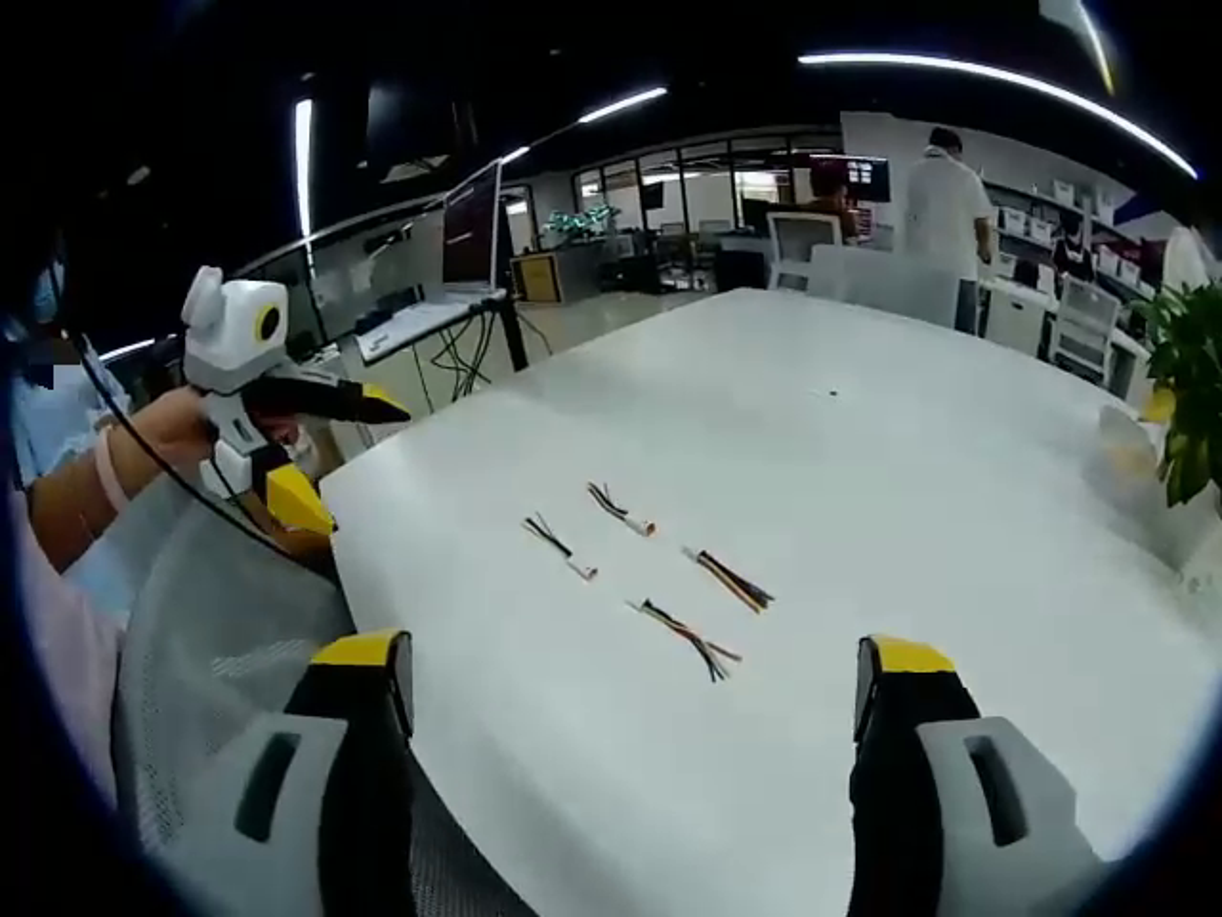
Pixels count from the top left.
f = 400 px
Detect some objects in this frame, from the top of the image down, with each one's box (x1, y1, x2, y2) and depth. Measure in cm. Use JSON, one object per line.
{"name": "computer monitor", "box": [811, 153, 892, 203], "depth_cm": 223.9}
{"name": "computer monitor", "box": [443, 160, 502, 288], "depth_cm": 62.3}
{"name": "computer monitor", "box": [642, 181, 664, 210], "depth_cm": 429.4}
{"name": "computer monitor", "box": [741, 197, 775, 235], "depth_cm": 381.4}
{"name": "green potted plant", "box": [542, 204, 621, 246], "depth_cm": 471.6}
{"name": "white office chair", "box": [768, 212, 842, 296], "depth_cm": 197.8}
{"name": "white office chair", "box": [806, 246, 959, 329], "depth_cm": 85.4}
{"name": "white desk", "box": [323, 290, 1218, 917], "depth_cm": 29.4}
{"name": "white desk", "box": [355, 302, 474, 365], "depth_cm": 61.9}
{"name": "multicolored wire bundle", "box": [684, 548, 773, 613], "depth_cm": 26.0}
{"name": "multicolored wire bundle", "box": [628, 598, 741, 682], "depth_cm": 23.1}

